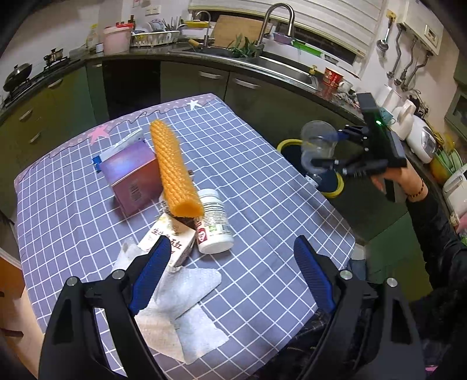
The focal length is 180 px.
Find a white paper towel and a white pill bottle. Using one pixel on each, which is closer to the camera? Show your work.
White paper towel: pixel (174, 326), depth ≈ 15.5 cm
White pill bottle: pixel (214, 238), depth ≈ 20.9 cm
Depths: 15.5 < 20.9
Answer: white paper towel
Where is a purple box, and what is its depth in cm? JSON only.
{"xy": [132, 173], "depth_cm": 20.6}
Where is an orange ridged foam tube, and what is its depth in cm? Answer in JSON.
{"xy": [182, 198], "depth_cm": 18.3}
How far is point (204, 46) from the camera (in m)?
0.85
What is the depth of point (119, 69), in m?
0.80
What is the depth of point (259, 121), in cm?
80.6
